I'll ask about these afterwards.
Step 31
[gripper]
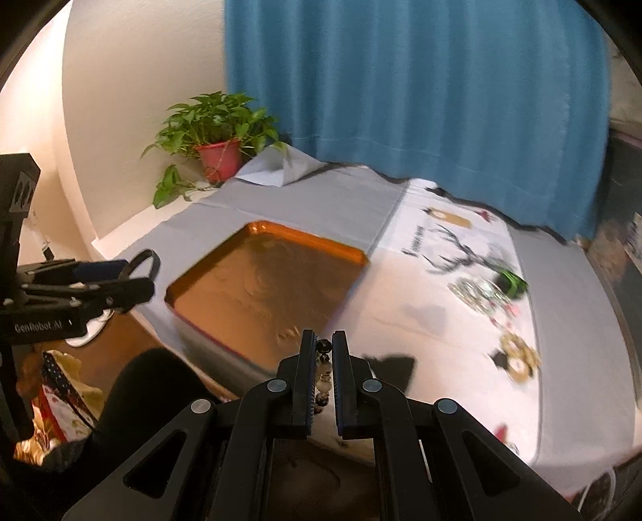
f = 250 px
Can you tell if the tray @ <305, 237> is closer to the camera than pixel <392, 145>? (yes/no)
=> yes
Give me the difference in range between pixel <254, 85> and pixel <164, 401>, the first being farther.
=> 42.0 cm
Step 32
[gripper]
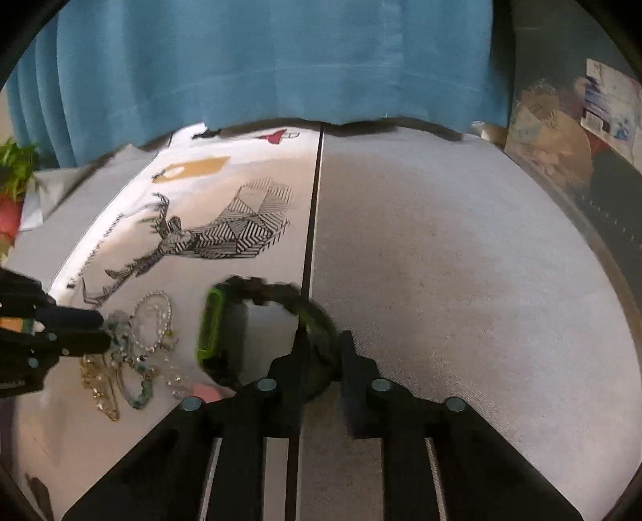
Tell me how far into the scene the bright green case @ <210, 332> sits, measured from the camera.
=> 9.6 cm
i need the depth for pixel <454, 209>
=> 21.2 cm
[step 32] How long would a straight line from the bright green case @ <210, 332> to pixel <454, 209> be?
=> 22.9 cm
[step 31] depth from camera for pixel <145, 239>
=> 47.9 cm
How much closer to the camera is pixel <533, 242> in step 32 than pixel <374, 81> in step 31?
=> 38.3 cm
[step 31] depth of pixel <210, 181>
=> 70.0 cm
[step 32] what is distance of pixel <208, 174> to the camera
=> 27.3 cm
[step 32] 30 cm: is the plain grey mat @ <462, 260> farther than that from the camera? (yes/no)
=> no
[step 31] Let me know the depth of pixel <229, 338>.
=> 29.4 cm
